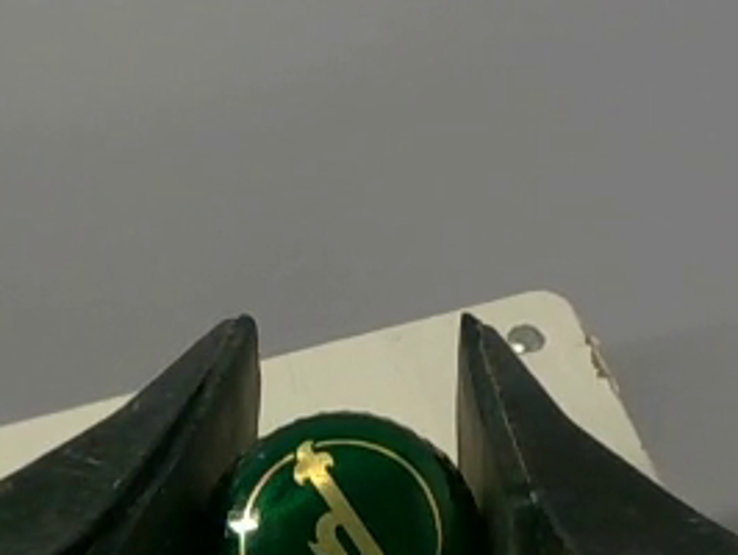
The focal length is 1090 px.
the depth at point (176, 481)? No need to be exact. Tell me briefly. Estimated at 91 millimetres.
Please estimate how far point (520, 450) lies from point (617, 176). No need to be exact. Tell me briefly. roughly 374 millimetres
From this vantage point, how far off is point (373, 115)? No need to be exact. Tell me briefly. About 412 millimetres from the camera.
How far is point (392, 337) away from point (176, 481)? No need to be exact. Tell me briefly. Estimated: 266 millimetres.
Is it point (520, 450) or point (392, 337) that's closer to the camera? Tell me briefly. Closer: point (520, 450)
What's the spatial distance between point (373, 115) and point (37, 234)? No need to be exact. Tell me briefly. About 139 millimetres, straight-line.
